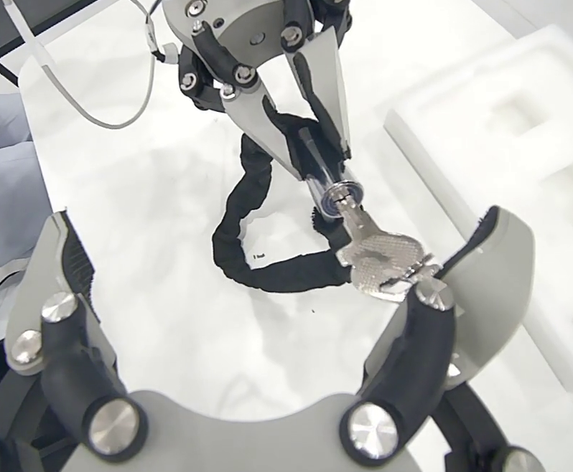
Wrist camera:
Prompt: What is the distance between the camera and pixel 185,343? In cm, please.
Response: Maybe 36.8 centimetres.

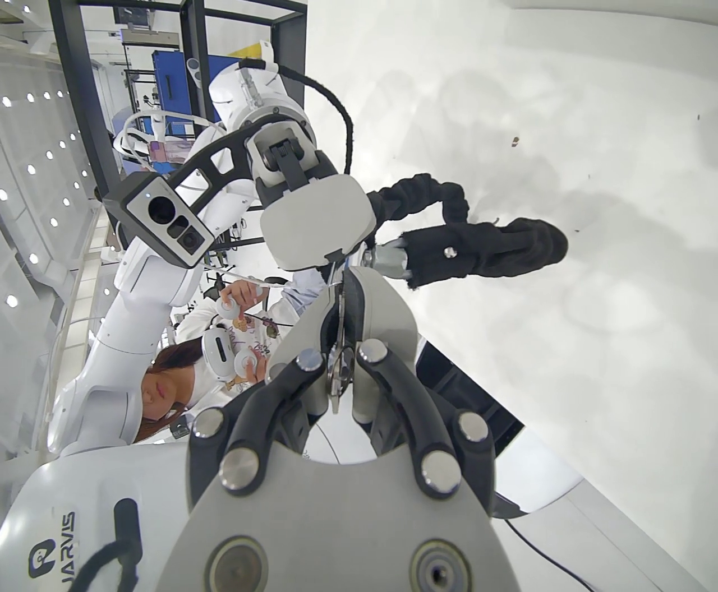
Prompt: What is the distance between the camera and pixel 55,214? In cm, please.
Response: Maybe 454.9 centimetres.

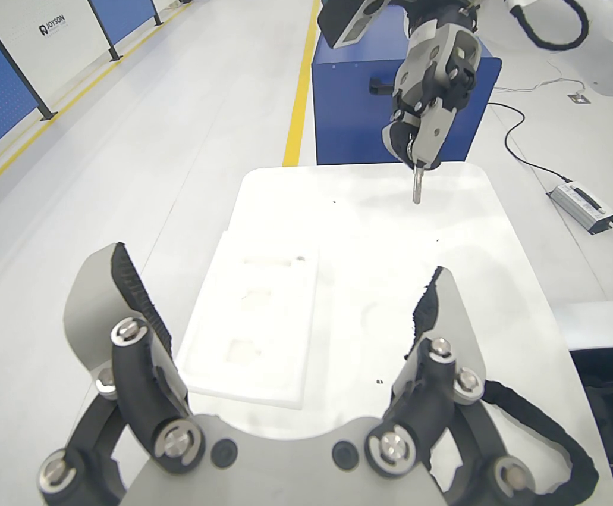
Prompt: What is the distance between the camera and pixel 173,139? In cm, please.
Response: Maybe 204.4 centimetres.

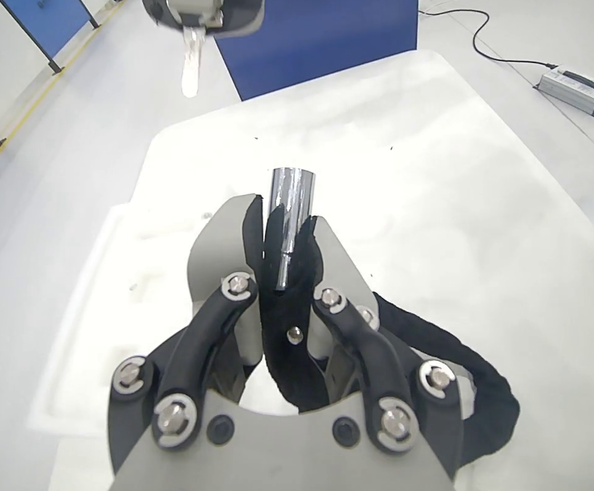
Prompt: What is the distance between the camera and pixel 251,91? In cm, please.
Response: Maybe 64.5 centimetres.

